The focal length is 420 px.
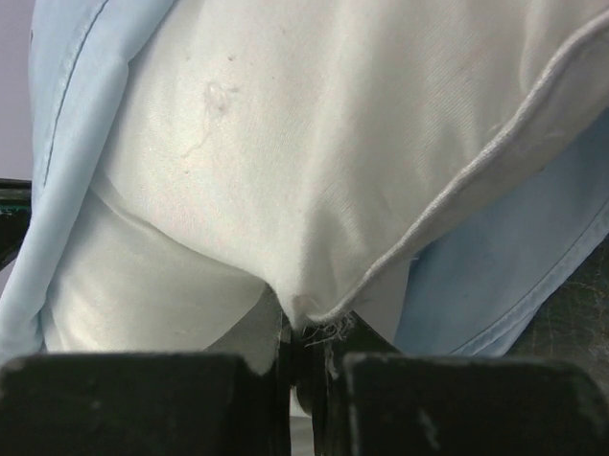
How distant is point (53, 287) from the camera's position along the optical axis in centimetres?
14.4

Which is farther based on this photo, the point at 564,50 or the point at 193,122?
the point at 193,122

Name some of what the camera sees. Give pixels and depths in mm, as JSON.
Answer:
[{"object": "pillow", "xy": [288, 171], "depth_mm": 96}, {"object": "pillowcase hem", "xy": [564, 271], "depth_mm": 201}]

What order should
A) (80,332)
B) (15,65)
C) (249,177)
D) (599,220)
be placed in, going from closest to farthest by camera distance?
(249,177), (80,332), (599,220), (15,65)

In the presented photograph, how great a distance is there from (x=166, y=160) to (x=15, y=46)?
0.720 meters

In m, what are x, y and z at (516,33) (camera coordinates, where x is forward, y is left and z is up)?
(0.075, -0.039, 0.036)

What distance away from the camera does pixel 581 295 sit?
0.649 ft

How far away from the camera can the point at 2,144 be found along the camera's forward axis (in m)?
0.653

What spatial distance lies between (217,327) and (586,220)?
0.578 ft

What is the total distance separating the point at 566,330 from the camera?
20.2 cm

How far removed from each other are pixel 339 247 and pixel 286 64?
0.144ft

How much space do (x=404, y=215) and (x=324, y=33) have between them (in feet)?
0.143

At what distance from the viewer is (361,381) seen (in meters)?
0.033

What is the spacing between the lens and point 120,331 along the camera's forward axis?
0.445 feet

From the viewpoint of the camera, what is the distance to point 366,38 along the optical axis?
0.084 meters

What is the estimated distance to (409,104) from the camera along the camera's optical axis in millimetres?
83

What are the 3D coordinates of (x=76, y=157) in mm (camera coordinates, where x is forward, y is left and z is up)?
(121, 67, 21)

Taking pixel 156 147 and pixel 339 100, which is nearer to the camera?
pixel 339 100
